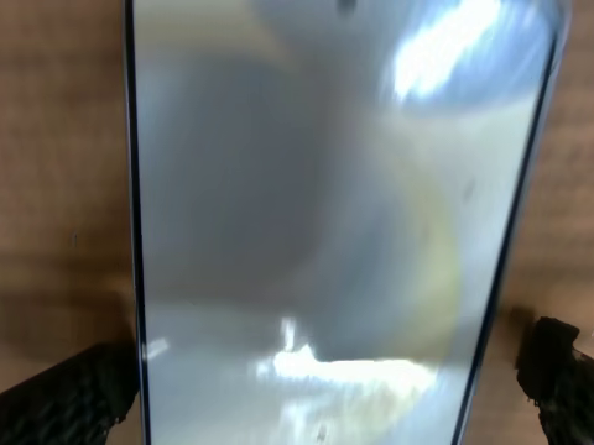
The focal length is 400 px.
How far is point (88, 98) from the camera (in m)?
0.079
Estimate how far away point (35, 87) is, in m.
0.078
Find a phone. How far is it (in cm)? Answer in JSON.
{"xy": [337, 116], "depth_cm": 7.2}
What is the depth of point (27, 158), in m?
0.082
